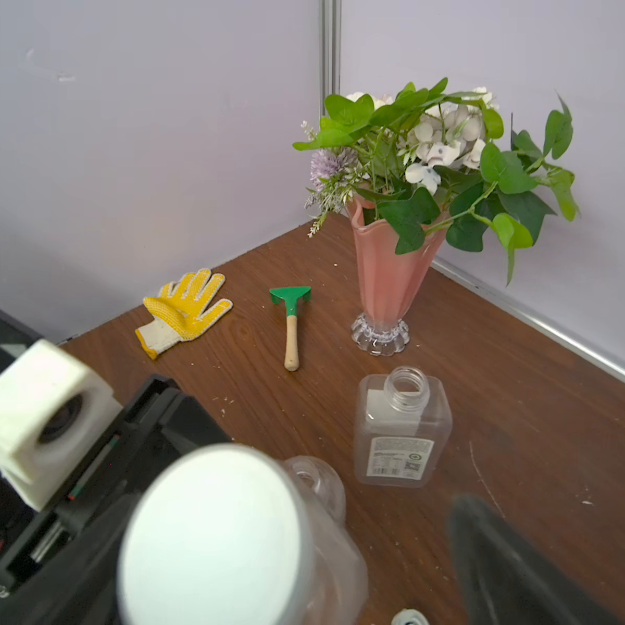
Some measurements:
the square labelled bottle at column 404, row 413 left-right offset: 0.111 metres to the right
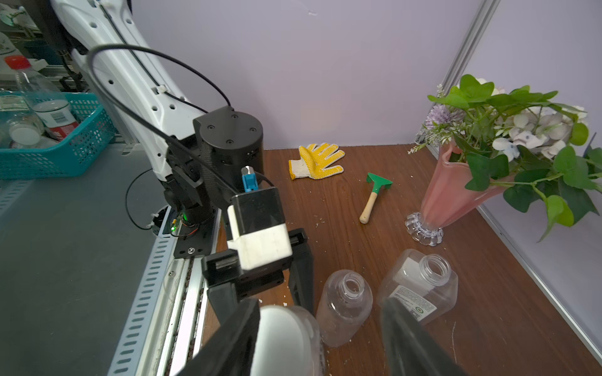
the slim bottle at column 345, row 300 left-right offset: 0.044 metres to the right
